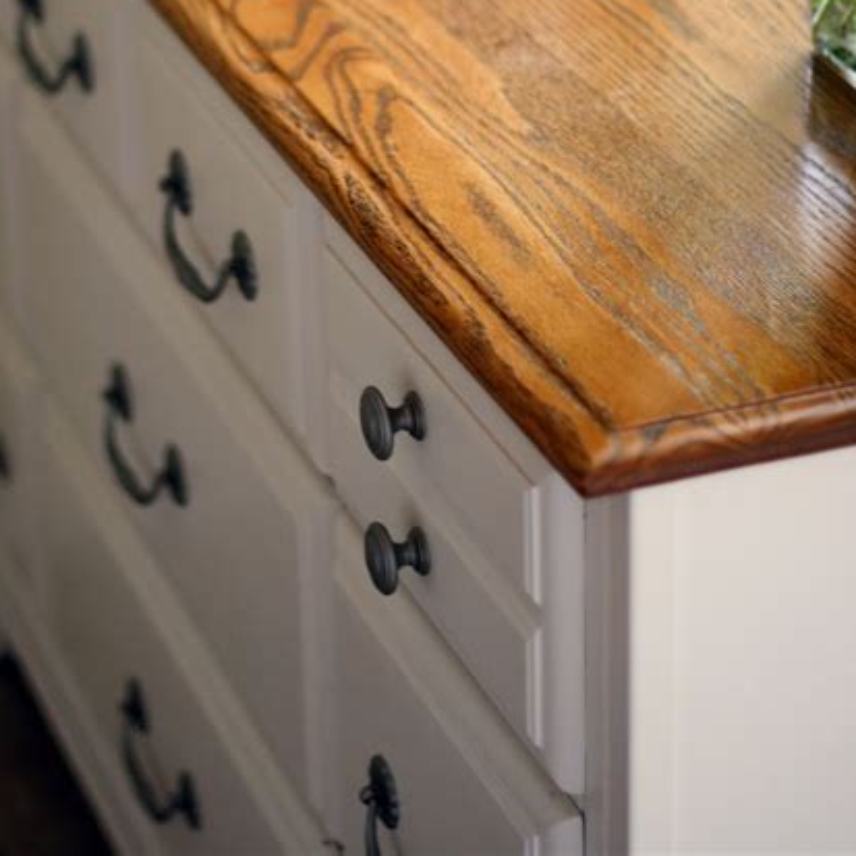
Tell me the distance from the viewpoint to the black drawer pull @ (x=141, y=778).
7.0ft.

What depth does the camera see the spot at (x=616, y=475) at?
4.8ft.

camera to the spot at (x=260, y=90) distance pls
5.7ft.

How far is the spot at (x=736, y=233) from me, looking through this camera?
5.2ft.

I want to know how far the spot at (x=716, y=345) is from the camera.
5.0ft.

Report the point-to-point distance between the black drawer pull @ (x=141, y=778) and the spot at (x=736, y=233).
2.3ft.

